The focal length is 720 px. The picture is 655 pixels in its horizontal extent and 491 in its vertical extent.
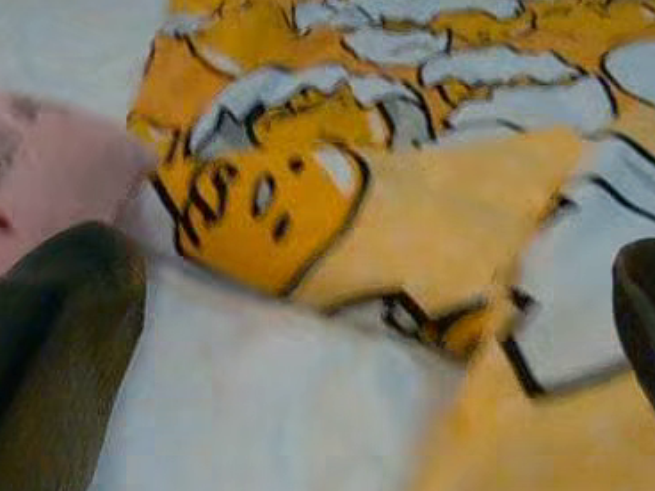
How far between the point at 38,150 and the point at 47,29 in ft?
1.739

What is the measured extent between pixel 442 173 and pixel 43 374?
12.78 inches

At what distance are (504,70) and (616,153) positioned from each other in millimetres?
246

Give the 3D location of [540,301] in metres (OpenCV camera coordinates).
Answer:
(0.081, 0.021, 0.279)

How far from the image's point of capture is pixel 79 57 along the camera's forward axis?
2.254 feet

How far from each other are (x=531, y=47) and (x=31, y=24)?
53.8cm

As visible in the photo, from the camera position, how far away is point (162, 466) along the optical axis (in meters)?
0.284

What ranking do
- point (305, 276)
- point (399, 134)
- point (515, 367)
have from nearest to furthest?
point (515, 367) → point (305, 276) → point (399, 134)

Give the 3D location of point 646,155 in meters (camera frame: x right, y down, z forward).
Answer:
(0.154, -0.043, 0.345)

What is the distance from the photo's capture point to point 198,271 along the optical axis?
1.275 feet

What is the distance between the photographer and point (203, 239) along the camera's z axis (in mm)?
381

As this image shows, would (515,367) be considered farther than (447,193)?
No

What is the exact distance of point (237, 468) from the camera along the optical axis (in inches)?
11.03

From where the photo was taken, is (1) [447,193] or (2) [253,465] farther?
(1) [447,193]

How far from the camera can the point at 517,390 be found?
260 mm

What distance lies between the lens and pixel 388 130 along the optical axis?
497mm

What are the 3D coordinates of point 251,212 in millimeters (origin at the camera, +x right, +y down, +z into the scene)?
(-39, -17, 371)

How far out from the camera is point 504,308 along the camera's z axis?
0.933 feet

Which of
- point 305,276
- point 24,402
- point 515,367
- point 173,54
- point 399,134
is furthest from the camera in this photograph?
point 173,54

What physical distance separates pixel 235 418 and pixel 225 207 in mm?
120

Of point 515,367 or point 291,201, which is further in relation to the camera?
point 291,201

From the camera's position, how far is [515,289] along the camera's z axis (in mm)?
287

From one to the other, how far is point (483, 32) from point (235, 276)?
0.399 meters
